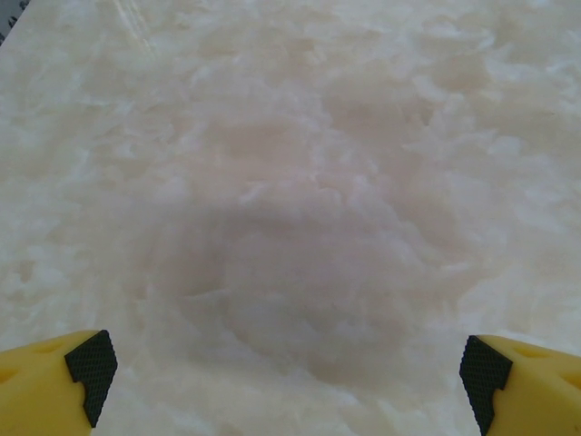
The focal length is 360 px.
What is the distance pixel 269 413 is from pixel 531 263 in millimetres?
152

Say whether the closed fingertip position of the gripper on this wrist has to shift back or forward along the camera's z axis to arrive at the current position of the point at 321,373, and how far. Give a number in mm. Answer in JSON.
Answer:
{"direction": "forward", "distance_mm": 76}

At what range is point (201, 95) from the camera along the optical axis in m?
0.248

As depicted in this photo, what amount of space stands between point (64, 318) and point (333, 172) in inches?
6.70

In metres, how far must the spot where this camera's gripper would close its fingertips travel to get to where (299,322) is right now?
0.088

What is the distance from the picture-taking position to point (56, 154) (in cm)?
23.6

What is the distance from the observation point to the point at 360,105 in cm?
23.4

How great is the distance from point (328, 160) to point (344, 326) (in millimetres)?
98

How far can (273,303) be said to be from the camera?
0.606ft

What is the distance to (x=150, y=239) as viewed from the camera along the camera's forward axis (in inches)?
8.08

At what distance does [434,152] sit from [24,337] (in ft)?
0.827

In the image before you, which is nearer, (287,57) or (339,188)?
(339,188)

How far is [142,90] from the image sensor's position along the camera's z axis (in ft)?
0.834

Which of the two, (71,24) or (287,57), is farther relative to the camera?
(71,24)

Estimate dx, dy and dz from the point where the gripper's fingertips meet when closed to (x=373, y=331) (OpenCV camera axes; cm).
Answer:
(4.3, 2.0, 8.2)

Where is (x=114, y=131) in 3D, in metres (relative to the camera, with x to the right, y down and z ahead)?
(-0.115, -0.061, 0.241)

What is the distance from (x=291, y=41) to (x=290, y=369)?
224 millimetres

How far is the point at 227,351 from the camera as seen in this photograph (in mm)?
177

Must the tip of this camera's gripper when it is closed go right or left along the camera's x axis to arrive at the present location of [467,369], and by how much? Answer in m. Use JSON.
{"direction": "right", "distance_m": 0.047}

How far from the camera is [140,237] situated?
20.6 centimetres

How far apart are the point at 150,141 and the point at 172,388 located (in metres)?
0.151

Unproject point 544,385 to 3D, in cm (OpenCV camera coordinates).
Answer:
(4.9, 3.1, 6.6)

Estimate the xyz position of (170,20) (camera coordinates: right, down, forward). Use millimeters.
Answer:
(-92, -161, 283)

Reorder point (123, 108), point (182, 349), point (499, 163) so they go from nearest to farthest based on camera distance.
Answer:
1. point (182, 349)
2. point (499, 163)
3. point (123, 108)

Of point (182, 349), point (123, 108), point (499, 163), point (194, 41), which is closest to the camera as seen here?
point (182, 349)

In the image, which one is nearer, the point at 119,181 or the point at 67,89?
the point at 119,181

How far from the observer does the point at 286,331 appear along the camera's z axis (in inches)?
7.04
